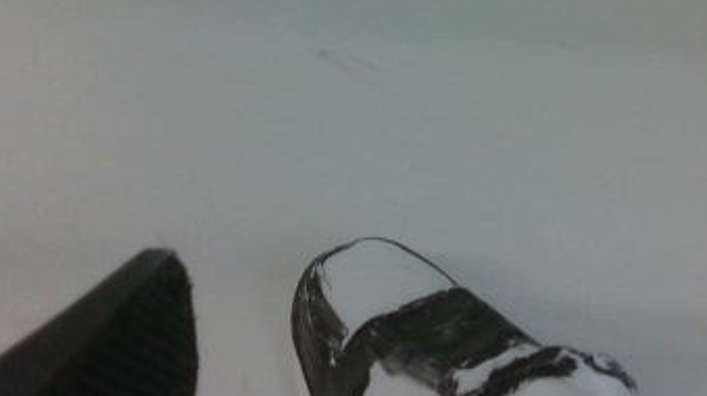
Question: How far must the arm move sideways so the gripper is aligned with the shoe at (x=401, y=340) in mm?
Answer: left 13 millimeters

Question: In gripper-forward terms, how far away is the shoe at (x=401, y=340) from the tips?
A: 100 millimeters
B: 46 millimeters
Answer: A

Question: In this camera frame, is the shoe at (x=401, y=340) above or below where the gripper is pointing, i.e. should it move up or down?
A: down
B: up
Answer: A

